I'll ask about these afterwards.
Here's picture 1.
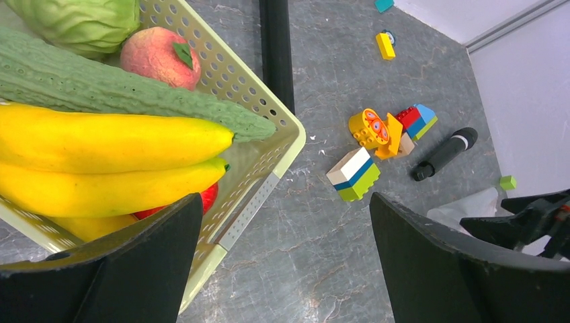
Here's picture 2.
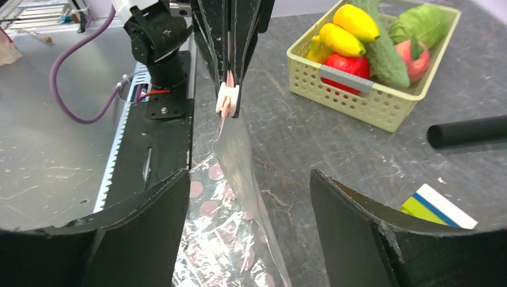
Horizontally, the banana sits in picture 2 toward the right.
